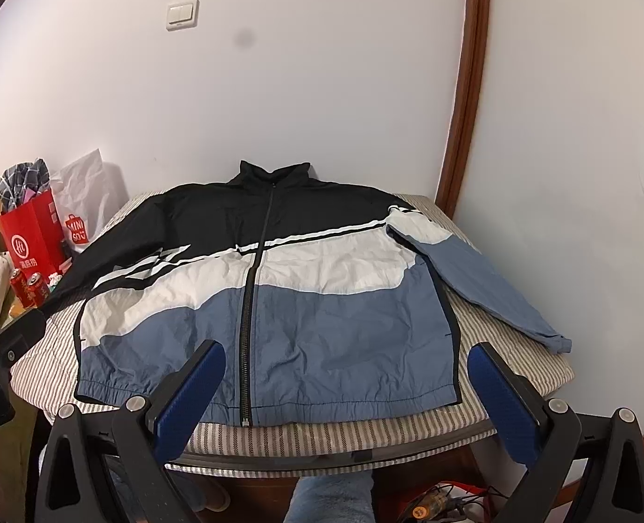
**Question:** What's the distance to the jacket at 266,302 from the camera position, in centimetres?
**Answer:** 36.4 centimetres from the camera.

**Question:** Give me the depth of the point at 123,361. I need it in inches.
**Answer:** Roughly 11.0 inches from the viewpoint.

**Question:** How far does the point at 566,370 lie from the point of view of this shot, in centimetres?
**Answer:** Estimated at 29.8 centimetres.

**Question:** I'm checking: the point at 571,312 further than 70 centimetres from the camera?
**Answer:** no

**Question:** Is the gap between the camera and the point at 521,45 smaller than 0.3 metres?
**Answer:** no

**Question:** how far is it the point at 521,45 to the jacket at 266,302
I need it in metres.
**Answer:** That's roughly 0.769 metres.

